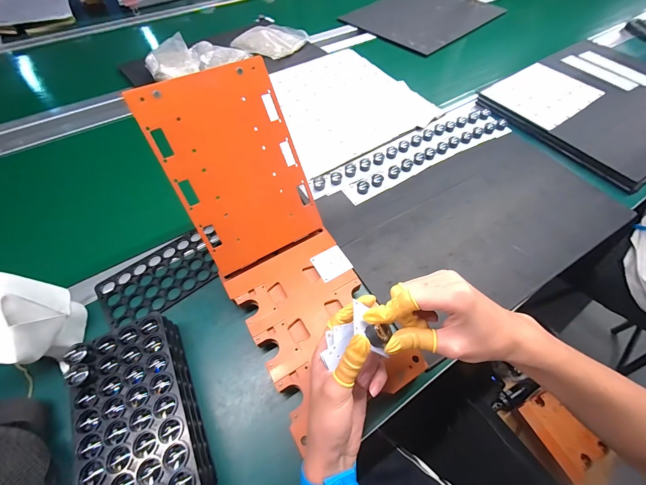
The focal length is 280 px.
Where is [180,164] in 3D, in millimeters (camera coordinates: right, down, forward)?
(-166, -92, 329)

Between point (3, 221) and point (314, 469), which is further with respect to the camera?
point (3, 221)

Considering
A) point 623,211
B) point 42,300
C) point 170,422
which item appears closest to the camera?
point 170,422

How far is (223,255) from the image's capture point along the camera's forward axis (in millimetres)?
374

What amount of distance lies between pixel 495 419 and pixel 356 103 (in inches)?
33.87

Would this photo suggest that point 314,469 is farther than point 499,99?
No

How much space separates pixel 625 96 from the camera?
0.670 m

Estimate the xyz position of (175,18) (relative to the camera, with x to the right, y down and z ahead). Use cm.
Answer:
(-53.4, -81.2, 102.0)

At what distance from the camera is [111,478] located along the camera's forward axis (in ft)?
0.853

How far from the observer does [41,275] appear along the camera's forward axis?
0.812 meters

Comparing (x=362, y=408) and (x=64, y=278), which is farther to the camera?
(x=64, y=278)

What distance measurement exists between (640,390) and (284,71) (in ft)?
2.803

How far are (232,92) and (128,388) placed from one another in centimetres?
35.3

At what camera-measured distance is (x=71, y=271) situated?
870 mm

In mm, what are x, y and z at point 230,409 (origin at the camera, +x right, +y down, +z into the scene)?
(-111, 200, 336)

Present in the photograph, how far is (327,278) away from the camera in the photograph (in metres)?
0.393

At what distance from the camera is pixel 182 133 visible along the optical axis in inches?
12.76

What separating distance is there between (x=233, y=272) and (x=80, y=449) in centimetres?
22.5

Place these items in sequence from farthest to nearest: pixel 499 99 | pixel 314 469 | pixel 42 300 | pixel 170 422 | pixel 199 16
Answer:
pixel 199 16, pixel 499 99, pixel 42 300, pixel 170 422, pixel 314 469

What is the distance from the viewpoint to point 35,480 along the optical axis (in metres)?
0.274

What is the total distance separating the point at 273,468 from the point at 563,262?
1.626ft

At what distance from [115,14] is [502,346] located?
1.457 m

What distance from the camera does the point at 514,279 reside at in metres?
0.420
